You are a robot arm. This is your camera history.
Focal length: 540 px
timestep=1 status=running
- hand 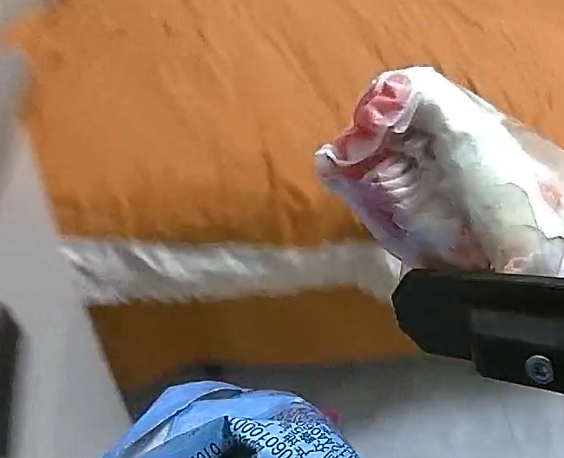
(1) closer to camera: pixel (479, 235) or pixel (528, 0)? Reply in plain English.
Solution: Pixel (479, 235) is closer.
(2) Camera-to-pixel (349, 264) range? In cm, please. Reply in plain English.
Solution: That's 68.2 centimeters.
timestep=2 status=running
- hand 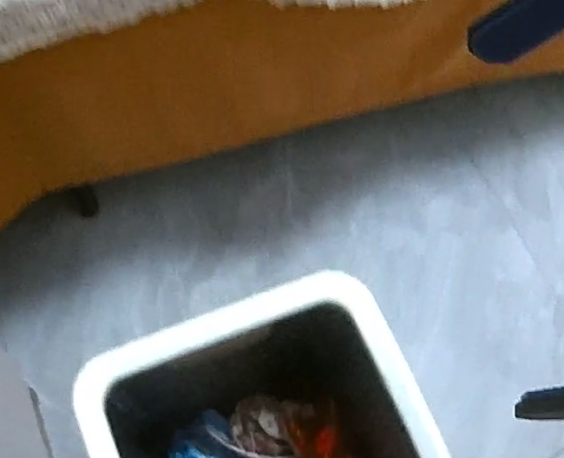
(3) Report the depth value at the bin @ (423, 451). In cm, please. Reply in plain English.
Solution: Roughly 30.9 centimeters.
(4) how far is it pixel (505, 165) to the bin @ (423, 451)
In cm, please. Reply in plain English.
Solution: Roughly 64.0 centimeters in a straight line.
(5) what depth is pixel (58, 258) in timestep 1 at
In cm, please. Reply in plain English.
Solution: Pixel (58, 258) in timestep 1 sits about 37.0 centimeters away.
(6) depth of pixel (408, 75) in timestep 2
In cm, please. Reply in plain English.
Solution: Maybe 66.1 centimeters.
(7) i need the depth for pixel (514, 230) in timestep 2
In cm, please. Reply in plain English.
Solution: The camera is 76.4 centimeters from pixel (514, 230) in timestep 2.
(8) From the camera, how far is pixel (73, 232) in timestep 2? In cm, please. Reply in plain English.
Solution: About 71.5 centimeters.
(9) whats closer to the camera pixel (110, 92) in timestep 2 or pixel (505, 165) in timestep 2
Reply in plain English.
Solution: Pixel (110, 92) in timestep 2, by the look of it.
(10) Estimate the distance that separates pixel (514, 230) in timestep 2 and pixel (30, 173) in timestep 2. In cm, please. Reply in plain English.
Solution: I'd say 66.5 centimeters.
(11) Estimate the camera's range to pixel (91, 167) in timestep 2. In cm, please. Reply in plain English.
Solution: Its depth is about 56.8 centimeters.
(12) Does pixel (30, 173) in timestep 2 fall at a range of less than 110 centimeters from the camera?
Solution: yes
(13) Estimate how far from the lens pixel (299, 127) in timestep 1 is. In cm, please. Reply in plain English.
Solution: Pixel (299, 127) in timestep 1 sits about 69.6 centimeters away.
